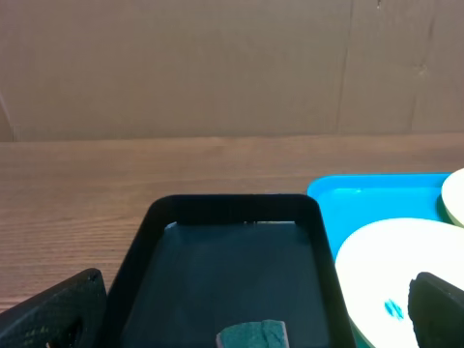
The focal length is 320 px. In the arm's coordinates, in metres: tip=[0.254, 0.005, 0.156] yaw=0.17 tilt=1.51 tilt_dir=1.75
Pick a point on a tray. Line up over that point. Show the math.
Tray: pixel (373, 194)
Going straight down, the gripper lands: below the picture
Gap right in the picture ≈ 0.156 m
Gap up in the picture ≈ 0.295 m
Picture right, in the arm's axes = (cos(yaw), sin(yaw)) = (cos(0.17), sin(0.17)) = (0.986, 0.169)
Picture up, in the arm's axes = (-sin(yaw), cos(yaw)) = (-0.169, 0.986)
Move = gap right × picture right + gap up × picture up = 0.156 × (0.986, 0.169) + 0.295 × (-0.169, 0.986) = (0.104, 0.317) m
Goal = tip + move = (0.254, 0.005) + (0.104, 0.317) = (0.358, 0.322) m
Length of the move = √(0.104² + 0.317²) = 0.334 m
Lined up before the move (within 0.02 m)? 0.334 ≥ 0.02, so no
